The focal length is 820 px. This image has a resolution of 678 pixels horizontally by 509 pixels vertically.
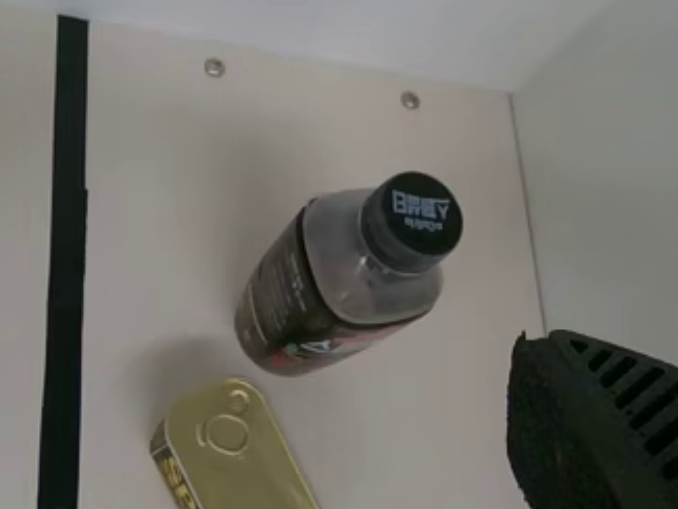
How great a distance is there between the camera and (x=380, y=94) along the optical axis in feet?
1.888

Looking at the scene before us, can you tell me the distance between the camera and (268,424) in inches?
15.94

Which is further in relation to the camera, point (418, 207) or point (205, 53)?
point (205, 53)

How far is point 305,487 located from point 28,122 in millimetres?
257

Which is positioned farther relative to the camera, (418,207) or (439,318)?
(439,318)

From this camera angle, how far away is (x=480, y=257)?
0.560 meters

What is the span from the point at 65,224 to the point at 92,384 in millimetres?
92

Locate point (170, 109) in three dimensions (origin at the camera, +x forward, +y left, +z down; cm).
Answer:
(50.3, 10.4, -8.8)

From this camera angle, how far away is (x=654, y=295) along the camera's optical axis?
481 millimetres

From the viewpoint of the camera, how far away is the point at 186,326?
1.496 ft

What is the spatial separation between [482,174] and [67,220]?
289 millimetres

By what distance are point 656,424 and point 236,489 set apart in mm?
320

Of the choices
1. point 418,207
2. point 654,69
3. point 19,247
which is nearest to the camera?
point 418,207

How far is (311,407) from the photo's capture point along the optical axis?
1.537 ft

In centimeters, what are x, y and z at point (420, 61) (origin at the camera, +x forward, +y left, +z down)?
(57.9, -5.5, -13.2)

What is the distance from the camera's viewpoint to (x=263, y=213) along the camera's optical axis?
0.503 metres

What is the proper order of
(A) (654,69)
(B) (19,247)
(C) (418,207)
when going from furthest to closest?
(A) (654,69) → (B) (19,247) → (C) (418,207)

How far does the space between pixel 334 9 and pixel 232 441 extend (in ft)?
0.910

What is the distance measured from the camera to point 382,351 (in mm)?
501

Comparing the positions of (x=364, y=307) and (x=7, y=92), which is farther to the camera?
(x=7, y=92)

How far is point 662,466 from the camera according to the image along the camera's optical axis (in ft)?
0.277

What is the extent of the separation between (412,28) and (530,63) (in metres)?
0.099

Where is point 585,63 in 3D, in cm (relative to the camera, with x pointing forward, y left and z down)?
(55.1, -15.9, -12.3)
